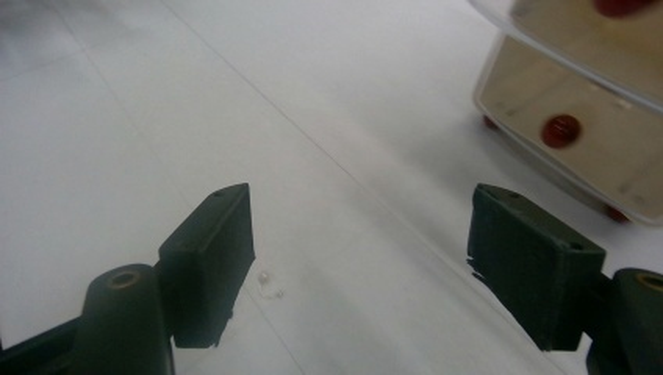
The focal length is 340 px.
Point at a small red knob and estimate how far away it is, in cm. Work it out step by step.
Pixel: (560, 133)
Endpoints: (554, 117), (567, 145)
Size in the image = √((567 - 554)² + (145 - 117)²) = 31 px
True size ≈ 1.5 cm
Depth = focal length · true size / size in the image = 340 · 1.5 / 31 = 16.5 cm
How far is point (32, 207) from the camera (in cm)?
21.4
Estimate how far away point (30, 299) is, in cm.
18.2
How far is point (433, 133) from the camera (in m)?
0.24
